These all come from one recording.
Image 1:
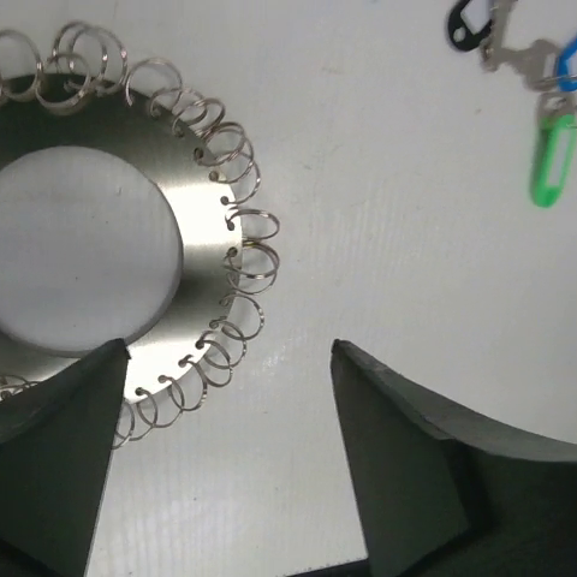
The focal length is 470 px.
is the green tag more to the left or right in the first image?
right

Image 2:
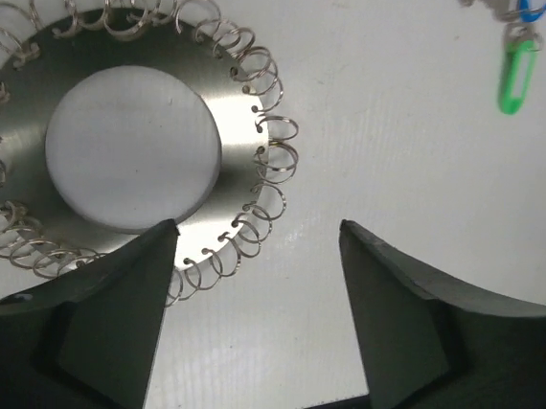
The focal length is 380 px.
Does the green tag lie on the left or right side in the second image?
right

